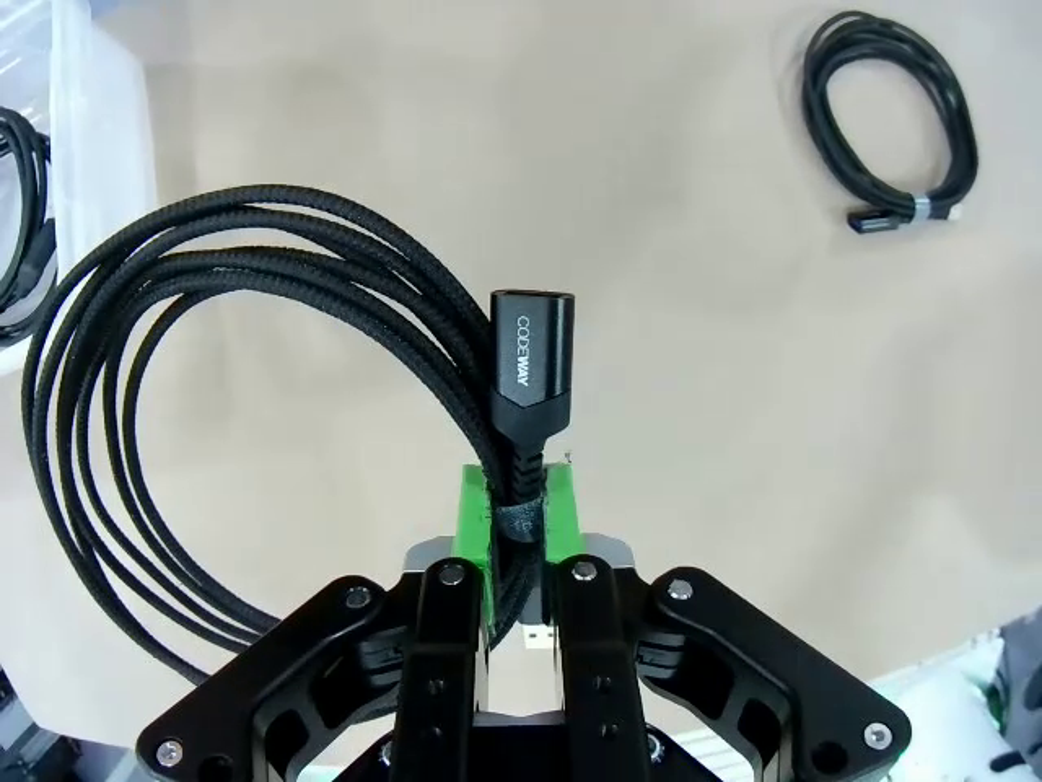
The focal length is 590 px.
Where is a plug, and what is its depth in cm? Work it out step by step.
Location: (533, 321)
Opposite edges: (490, 397), (570, 398)
Apparent size = √((570 - 490)² + (398 - 397)²) = 80 px
Actual size ≈ 1.8 cm
Depth = focal length · actual size / apparent size = 590 · 1.8 / 80 = 13.3 cm
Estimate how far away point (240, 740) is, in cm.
7.3
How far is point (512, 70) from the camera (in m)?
0.297
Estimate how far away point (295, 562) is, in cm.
35.6
